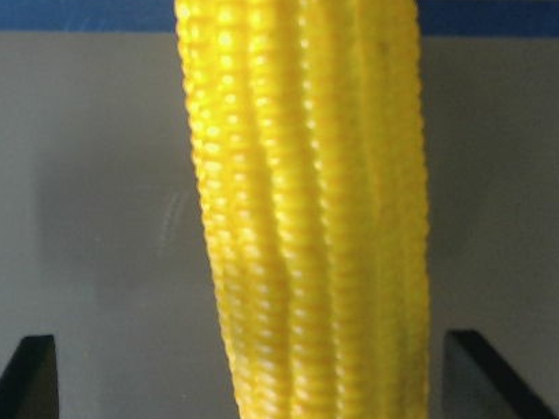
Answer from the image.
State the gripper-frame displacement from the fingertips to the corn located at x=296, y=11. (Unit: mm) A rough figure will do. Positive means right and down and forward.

+7, -82, -31

